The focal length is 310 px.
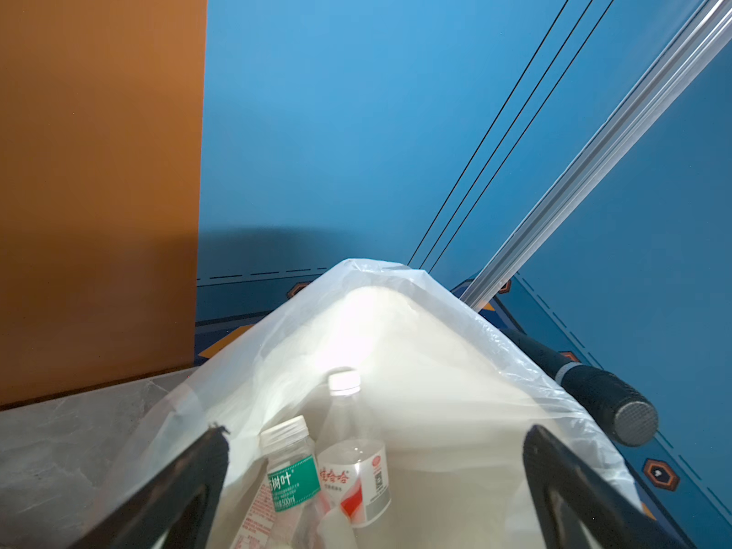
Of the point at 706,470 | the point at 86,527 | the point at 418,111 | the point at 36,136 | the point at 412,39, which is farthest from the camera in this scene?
the point at 706,470

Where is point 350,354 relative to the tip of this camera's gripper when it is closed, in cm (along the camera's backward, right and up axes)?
(-18.0, -1.7, -1.6)

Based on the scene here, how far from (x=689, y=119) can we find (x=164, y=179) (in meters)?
0.676

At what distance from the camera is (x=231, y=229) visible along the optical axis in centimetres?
32.3

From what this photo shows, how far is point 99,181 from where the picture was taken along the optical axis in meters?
0.238

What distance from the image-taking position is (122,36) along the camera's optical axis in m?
0.188

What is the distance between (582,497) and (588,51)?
0.478 meters

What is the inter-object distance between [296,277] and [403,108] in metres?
0.239

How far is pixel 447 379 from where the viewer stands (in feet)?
0.901

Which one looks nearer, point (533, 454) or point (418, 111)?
point (533, 454)

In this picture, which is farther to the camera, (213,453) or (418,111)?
(418,111)

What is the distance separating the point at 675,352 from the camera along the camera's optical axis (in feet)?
1.524

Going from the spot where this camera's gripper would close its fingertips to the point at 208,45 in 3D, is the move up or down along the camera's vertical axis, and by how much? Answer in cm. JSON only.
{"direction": "up", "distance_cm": 19.3}

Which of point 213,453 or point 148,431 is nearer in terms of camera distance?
point 213,453

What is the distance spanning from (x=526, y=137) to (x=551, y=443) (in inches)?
17.77

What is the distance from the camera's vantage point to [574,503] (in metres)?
0.071

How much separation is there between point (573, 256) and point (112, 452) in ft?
2.429

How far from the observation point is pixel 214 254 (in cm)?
33.7

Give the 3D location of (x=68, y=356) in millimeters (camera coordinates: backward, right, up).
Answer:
(-344, -319, -82)

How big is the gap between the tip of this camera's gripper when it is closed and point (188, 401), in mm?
91

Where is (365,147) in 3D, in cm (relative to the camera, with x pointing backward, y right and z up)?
(-32.1, 0.0, 12.5)

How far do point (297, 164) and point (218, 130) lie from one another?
0.240ft

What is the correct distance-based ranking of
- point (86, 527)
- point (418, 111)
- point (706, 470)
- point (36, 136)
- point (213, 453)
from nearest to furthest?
point (213, 453), point (86, 527), point (36, 136), point (418, 111), point (706, 470)

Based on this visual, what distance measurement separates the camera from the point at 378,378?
0.303 m

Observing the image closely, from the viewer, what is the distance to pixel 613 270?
522mm

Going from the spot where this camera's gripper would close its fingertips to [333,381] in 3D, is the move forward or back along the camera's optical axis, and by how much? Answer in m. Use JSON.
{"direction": "forward", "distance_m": 0.144}

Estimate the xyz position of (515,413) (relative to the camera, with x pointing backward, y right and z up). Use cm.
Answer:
(-25.1, 12.4, -10.7)
